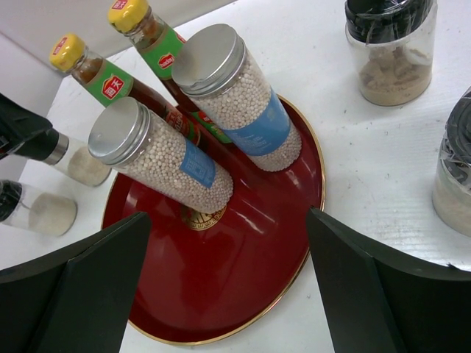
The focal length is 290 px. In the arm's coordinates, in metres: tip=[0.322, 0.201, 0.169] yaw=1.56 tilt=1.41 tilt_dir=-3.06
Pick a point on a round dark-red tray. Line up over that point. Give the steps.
Round dark-red tray: pixel (218, 268)
Spot straight below the gripper: (304, 263)
Gap right in the image ≈ -0.099 m
Gap up in the image ≈ 0.010 m
Image right, in the arm's axes = (cos(yaw), sin(yaw)) = (cos(1.56), sin(1.56)) = (0.011, 1.000)
Image up, in the arm's axes = (-sin(yaw), cos(yaw)) = (-1.000, 0.011)
Move = gap right × image right + gap up × image up = -0.099 × (0.011, 1.000) + 0.010 × (-1.000, 0.011) = (-0.011, -0.099) m
Target = tip + move = (0.322, 0.201) + (-0.011, -0.099) = (0.311, 0.102) m
Length of the move = √((-0.011)² + (-0.099)²) = 0.100 m
Lined up to begin with (within 0.02 m)? 0.100 ≥ 0.02, so no
